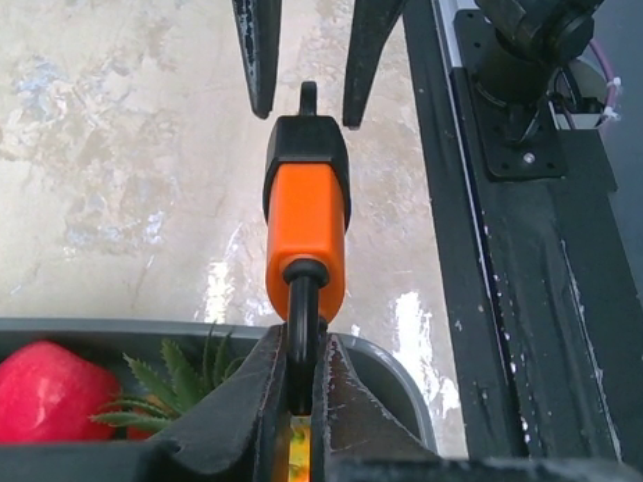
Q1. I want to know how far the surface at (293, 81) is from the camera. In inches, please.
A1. About 20.0 in.

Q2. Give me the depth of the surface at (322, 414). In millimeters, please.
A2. About 88 mm.

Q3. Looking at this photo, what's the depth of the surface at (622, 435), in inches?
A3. About 14.4 in.

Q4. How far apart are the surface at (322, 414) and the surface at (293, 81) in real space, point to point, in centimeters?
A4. About 45.5 cm.

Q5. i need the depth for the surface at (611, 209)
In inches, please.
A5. About 17.7 in.

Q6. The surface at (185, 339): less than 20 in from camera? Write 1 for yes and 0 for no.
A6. 1

